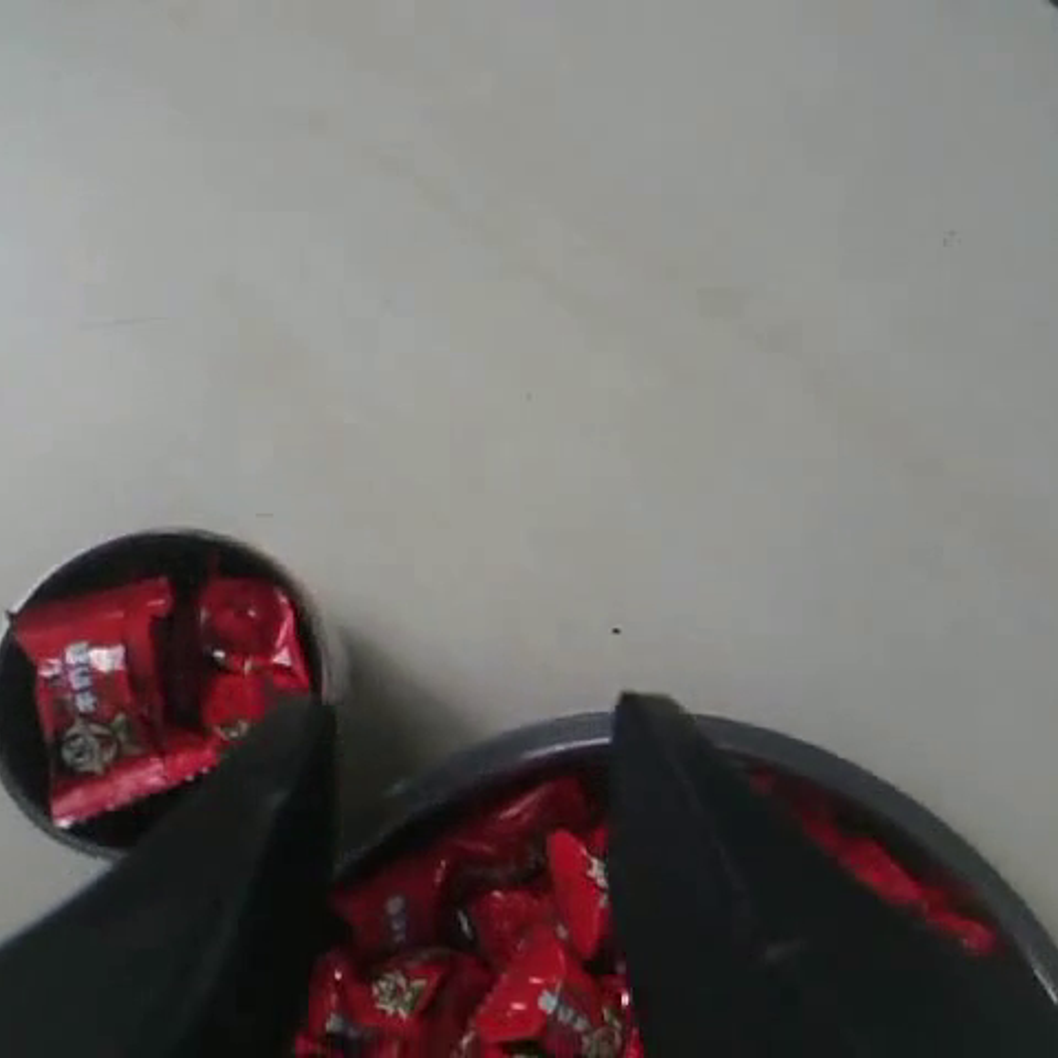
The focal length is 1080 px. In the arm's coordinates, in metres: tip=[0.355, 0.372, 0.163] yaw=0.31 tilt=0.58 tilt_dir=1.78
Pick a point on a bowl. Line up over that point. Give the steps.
Bowl: pixel (184, 556)
Spot straight below the gripper: (420, 744)
Error right in the picture ≈ -0.053 m
Error up in the picture ≈ 0.039 m
Picture right, in the arm's axes = (cos(yaw), sin(yaw)) = (cos(0.31), sin(0.31)) = (0.952, 0.305)
Picture up, in the arm's axes = (-sin(yaw), cos(yaw)) = (-0.305, 0.952)
Move = error right × picture right + error up × picture up = -0.053 × (0.952, 0.305) + 0.039 × (-0.305, 0.952) = (-0.062, 0.021) m
New position = tip + move = (0.355, 0.372) + (-0.062, 0.021) = (0.293, 0.393) m
Length of the move = √((-0.062)² + 0.021²) = 0.065 m
Lined up before moving (within 0.02 m)? 0.065 ≥ 0.02, so no
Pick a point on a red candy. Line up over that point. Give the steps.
Red candy: pixel (84, 644)
Spot straight below the gripper: (420, 744)
Error right in the picture ≈ -0.068 m
Error up in the picture ≈ 0.020 m
Picture right, in the arm's axes = (cos(yaw), sin(yaw)) = (cos(0.31), sin(0.31)) = (0.952, 0.305)
Picture up, in the arm's axes = (-sin(yaw), cos(yaw)) = (-0.305, 0.952)
Move = error right × picture right + error up × picture up = -0.068 × (0.952, 0.305) + 0.020 × (-0.305, 0.952) = (-0.071, -0.002) m
New position = tip + move = (0.355, 0.372) + (-0.071, -0.002) = (0.284, 0.370) m
Length of the move = √((-0.071)² + (-0.002)²) = 0.071 m
Lined up before moving (within 0.02 m)? 0.071 ≥ 0.02, so no
